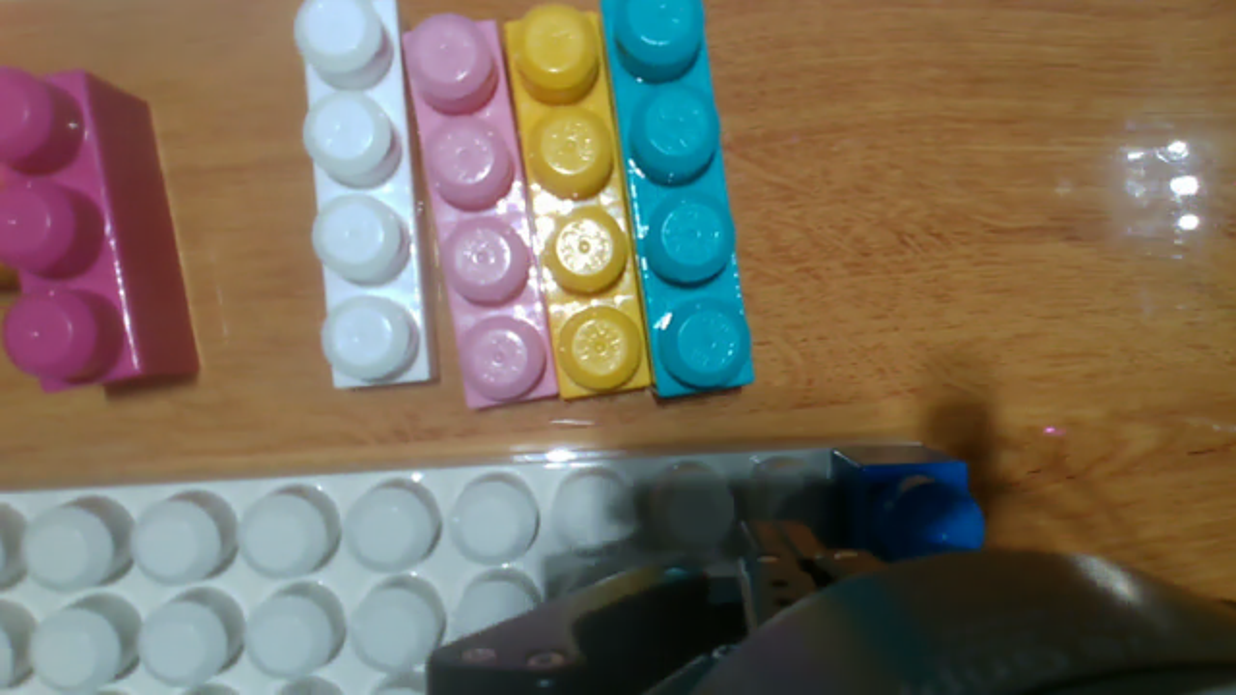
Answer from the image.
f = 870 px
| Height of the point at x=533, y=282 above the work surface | 21 mm. |
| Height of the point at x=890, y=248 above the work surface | 0 mm. |
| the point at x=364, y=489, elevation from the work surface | 24 mm. |
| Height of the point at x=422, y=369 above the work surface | 20 mm. |
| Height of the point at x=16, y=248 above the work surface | 58 mm. |
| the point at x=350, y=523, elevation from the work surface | 36 mm. |
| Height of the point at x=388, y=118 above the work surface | 31 mm. |
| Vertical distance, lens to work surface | 311 mm. |
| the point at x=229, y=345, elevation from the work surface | 0 mm. |
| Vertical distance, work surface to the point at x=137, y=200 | 20 mm. |
